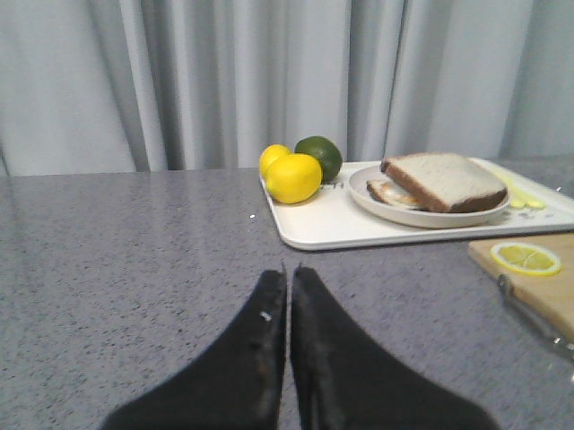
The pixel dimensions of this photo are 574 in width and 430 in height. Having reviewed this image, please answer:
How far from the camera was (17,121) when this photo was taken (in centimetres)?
66.3

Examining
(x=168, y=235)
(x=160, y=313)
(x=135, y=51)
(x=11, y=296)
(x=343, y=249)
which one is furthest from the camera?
(x=135, y=51)

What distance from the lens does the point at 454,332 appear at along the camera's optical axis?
33.7cm

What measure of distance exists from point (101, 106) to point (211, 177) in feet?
0.634

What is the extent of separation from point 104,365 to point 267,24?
0.541m

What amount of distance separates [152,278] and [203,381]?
36.8 centimetres

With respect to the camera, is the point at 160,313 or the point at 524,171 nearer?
the point at 160,313

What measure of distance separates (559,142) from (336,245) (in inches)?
24.08

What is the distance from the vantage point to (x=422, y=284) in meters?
0.400

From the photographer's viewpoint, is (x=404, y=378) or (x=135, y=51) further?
(x=135, y=51)

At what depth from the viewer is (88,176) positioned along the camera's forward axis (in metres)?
0.681

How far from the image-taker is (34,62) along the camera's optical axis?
63.1 centimetres

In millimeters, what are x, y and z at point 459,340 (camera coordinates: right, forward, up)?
(127, 328, -108)

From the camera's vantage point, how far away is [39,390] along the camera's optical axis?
28.9 cm

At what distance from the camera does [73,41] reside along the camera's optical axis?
2.045 feet

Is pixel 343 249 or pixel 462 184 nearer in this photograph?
pixel 343 249

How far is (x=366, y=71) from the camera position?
2.383 feet

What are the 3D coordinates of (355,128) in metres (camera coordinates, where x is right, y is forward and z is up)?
(0.118, 0.766, 0.116)

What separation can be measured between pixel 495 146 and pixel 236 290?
2.052 ft

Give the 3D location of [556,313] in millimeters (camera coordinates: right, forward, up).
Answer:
(202, 333, -89)

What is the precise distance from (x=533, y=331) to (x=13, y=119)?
27.99 inches

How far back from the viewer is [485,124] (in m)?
0.800

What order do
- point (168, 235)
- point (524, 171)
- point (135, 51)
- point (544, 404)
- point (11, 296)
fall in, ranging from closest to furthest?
point (544, 404)
point (11, 296)
point (168, 235)
point (135, 51)
point (524, 171)
